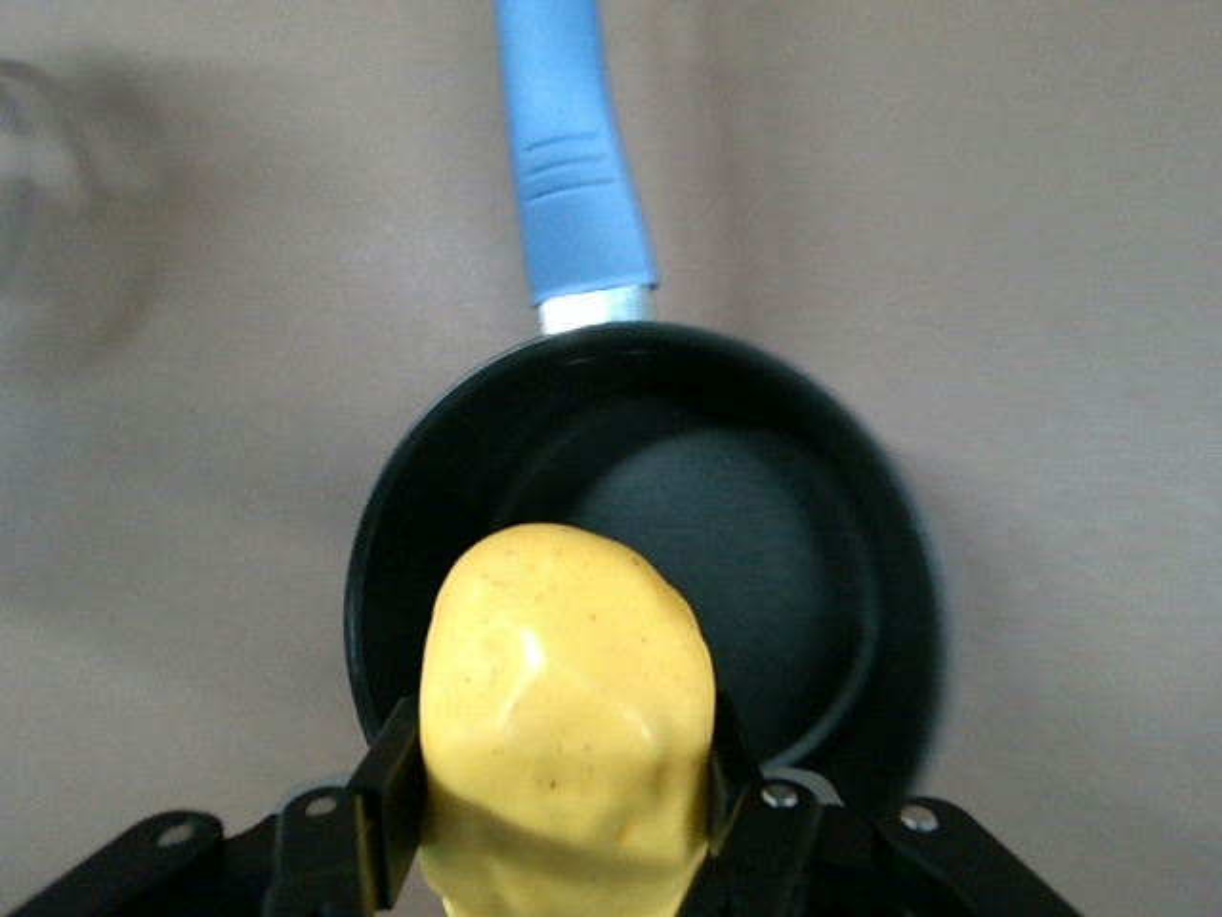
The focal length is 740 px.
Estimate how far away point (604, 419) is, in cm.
28.6
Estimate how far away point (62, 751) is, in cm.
35.5
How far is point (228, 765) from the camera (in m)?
0.330
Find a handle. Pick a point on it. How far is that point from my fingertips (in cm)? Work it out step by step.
Where the fingertips would meet: at (567, 730), depth ≈ 16.4 cm
Handle: at (579, 211), depth ≈ 20.6 cm
Ahead = object depth - fingertip depth = 20.6 - 16.4 = 4.2 cm
Right of the fingertips ≈ 0.1 cm
Down from the fingertips ≈ -13.0 cm
Straight-line distance = √(ahead² + right² + down²) = √(4.2² + 0.1² + (-13.0)²) = 13.7 cm
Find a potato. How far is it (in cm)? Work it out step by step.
Pixel: (566, 682)
Edge pixels: (421, 720), (713, 720)
Size in the image = 713 - 421 = 292 px
True size ≈ 5.1 cm
Depth = focal length × true size / size in the image = 740 × 5.1 / 292 = 12.9 cm
